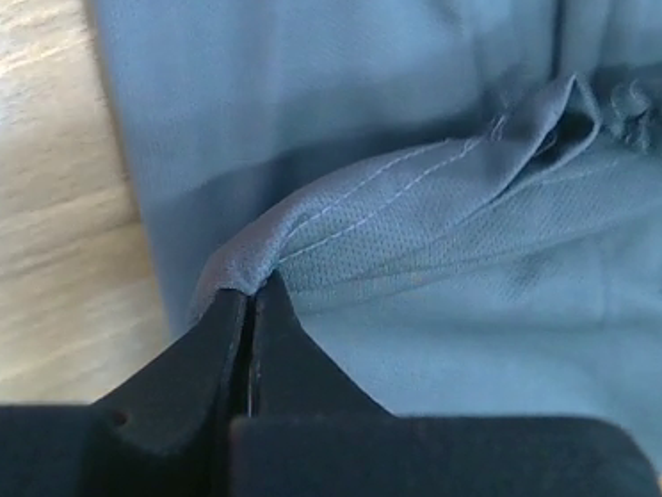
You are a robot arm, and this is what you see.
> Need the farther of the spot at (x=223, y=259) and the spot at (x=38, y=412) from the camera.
The farther one is the spot at (x=223, y=259).
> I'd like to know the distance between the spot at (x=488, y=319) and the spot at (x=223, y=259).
About 0.096 meters, straight-line.
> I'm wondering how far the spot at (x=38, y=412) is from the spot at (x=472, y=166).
0.157 meters or so.
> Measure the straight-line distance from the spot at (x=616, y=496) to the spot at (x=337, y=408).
Around 0.049 meters.
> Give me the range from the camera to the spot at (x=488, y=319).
It's about 0.211 meters away.
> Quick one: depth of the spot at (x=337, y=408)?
That's 0.079 meters.
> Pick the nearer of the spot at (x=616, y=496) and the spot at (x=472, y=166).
The spot at (x=616, y=496), by the look of it.
